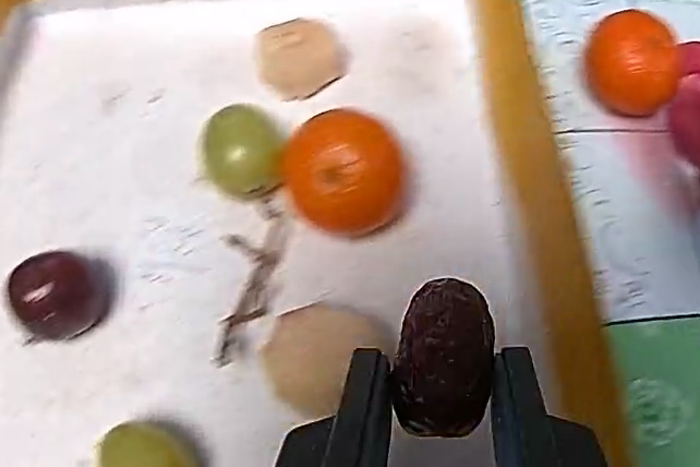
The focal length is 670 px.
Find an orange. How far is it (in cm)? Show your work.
Position in the image: (340, 162)
Edges: (320, 114), (368, 231)
Apparent span = √((368 - 320)² + (231 - 114)²) = 126 px
Physical span ≈ 3.5 cm
Depth = focal length × physical span / apparent span = 670 × 3.5 / 126 = 18.6 cm
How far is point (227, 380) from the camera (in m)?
0.176
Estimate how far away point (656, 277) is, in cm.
20.1
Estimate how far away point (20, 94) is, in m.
0.214
